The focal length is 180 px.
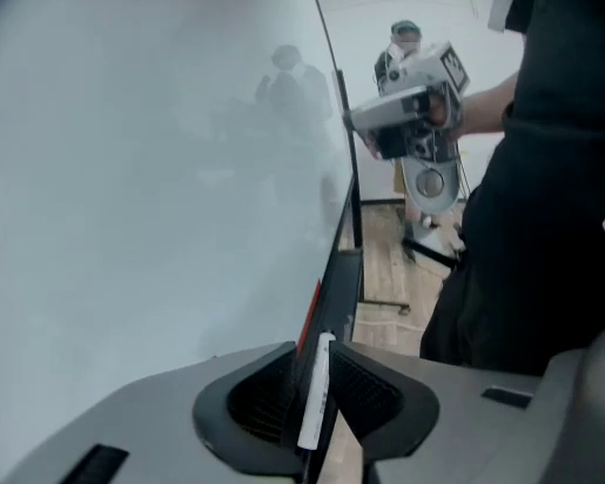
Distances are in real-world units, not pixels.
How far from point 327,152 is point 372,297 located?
1016 millimetres

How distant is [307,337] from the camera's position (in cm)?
17.0

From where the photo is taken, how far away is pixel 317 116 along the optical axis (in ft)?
0.814

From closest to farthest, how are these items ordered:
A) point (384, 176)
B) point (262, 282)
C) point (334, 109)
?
1. point (262, 282)
2. point (334, 109)
3. point (384, 176)

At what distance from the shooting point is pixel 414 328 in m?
0.799

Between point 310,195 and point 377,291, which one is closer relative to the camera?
point 310,195

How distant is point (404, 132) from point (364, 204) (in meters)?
1.843

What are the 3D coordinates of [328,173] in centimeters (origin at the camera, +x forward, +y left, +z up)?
(28.4, -4.2, 11.4)

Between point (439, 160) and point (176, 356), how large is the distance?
13.22 inches

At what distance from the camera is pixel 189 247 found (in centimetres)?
6.9

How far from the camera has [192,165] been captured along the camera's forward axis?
6.8 cm

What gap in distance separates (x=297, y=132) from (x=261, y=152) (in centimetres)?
8.5

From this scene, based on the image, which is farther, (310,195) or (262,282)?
(310,195)

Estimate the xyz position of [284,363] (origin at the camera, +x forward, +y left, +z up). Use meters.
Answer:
(0.086, 0.010, -0.068)

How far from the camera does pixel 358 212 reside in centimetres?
67.5

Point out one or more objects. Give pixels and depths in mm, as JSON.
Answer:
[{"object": "tray", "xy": [342, 294], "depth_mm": 214}, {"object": "red marker", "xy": [313, 307], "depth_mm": 194}]

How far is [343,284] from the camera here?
22.6cm

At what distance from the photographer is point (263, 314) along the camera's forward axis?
11.6 cm
